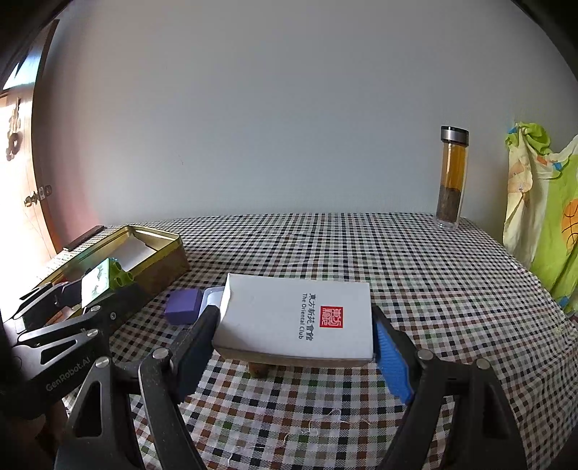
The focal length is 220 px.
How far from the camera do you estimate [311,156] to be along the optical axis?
17.36 inches

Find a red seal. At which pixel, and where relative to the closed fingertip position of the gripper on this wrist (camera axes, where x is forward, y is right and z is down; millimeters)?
(332, 317), offset (-30, 17, -6)

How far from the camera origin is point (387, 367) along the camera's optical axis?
0.078 m

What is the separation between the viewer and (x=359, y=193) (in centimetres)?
46.8

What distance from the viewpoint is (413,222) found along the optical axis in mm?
428

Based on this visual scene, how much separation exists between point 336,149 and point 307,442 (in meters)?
0.472

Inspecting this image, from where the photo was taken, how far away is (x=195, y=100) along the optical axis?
0.392 m

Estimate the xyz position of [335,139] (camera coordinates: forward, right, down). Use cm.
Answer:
(41.7, 8.9, -22.9)

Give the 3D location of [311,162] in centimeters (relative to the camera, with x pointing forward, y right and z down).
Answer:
(44.7, 4.0, -18.5)

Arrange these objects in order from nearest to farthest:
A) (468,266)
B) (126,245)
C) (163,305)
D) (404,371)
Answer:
(404,371) < (163,305) < (468,266) < (126,245)

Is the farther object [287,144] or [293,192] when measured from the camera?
[293,192]

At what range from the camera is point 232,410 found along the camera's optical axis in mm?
134

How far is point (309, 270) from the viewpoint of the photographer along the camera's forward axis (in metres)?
0.295

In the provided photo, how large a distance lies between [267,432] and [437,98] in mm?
618

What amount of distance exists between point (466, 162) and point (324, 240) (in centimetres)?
34.6

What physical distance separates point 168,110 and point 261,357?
0.577 metres

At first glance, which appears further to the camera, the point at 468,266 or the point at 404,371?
the point at 468,266

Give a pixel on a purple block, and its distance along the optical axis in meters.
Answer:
(184,306), 0.210 meters

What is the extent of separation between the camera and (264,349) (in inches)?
3.55

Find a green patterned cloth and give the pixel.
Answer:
(546, 217)
